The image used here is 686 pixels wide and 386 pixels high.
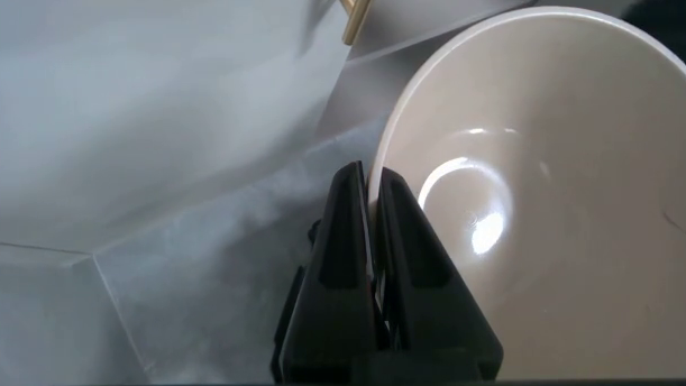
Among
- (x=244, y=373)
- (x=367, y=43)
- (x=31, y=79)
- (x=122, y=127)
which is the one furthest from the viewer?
(x=244, y=373)

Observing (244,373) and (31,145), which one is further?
(244,373)

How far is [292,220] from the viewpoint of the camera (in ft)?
2.624

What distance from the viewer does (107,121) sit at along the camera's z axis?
0.907 ft

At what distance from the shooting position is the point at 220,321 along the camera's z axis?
0.725 metres

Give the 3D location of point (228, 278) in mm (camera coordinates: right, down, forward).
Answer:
(-233, 174, 744)

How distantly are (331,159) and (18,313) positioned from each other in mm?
591

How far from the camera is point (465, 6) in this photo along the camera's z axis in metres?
0.518

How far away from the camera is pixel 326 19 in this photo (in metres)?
0.298

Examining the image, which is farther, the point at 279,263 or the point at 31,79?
the point at 279,263

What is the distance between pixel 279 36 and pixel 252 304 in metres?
0.597

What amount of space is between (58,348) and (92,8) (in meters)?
0.480

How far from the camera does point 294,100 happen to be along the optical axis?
0.436 metres

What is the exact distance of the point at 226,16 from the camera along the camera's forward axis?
233 mm

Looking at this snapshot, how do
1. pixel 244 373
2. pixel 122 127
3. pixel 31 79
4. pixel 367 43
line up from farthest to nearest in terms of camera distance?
1. pixel 244 373
2. pixel 367 43
3. pixel 122 127
4. pixel 31 79

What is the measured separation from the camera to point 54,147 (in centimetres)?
27.3

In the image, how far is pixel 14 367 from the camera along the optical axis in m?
0.381

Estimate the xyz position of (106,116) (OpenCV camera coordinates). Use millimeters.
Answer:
(-175, -57, 269)

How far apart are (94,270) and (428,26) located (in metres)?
0.696

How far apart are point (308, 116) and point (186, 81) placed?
249 millimetres

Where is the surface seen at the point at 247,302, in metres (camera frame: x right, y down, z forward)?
(-0.195, 0.223, 0.747)

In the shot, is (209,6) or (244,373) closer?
(209,6)

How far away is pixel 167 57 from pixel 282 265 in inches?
23.22
